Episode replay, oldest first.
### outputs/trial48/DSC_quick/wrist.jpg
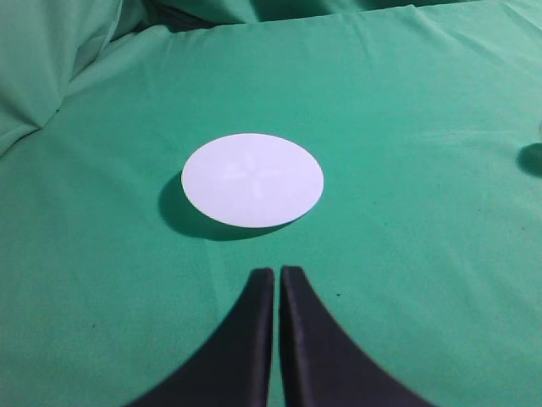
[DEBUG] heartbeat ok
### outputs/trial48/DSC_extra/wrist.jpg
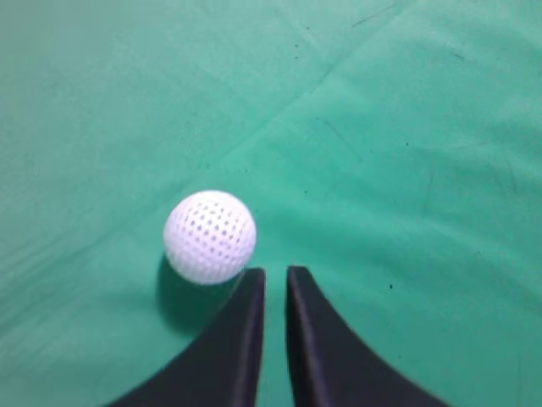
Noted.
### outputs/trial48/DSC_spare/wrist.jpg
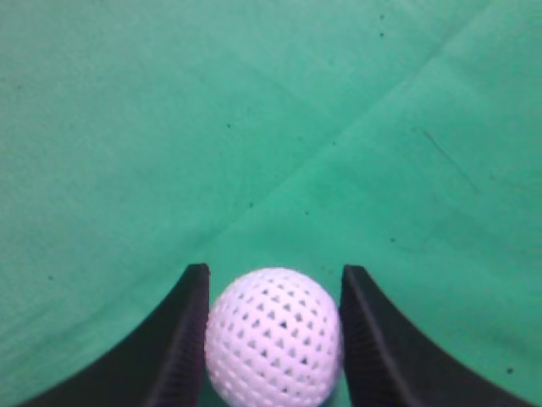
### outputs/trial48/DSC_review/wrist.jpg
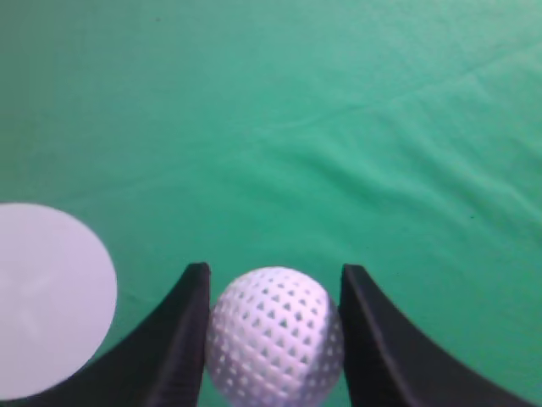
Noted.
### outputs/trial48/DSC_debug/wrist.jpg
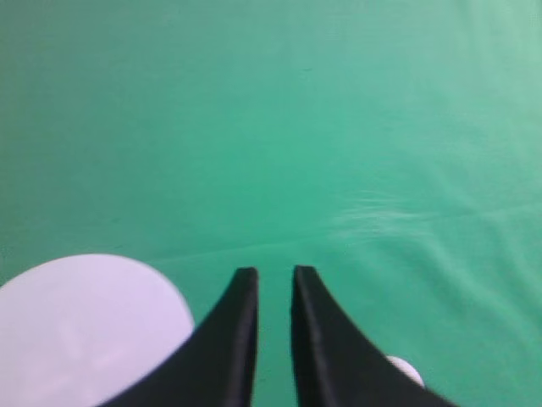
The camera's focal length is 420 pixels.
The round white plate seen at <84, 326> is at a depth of 22.6 centimeters.
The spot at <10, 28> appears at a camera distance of 23.3 centimeters.
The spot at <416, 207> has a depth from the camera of 29.7 centimeters.
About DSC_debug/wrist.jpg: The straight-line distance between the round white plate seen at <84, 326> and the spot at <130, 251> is 4.5 centimeters.
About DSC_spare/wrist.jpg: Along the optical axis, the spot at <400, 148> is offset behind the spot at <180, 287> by 5.1 centimeters.
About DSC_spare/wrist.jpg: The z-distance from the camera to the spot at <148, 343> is 7.8 centimeters.
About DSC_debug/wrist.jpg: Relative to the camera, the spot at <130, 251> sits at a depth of 24.2 centimeters.
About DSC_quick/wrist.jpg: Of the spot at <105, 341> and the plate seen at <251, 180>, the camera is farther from the plate seen at <251, 180>.
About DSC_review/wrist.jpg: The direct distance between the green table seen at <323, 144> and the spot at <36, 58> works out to 20.8 centimeters.
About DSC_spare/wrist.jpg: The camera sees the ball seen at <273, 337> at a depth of 9.7 centimeters.
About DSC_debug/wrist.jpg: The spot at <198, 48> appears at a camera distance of 26.2 centimeters.
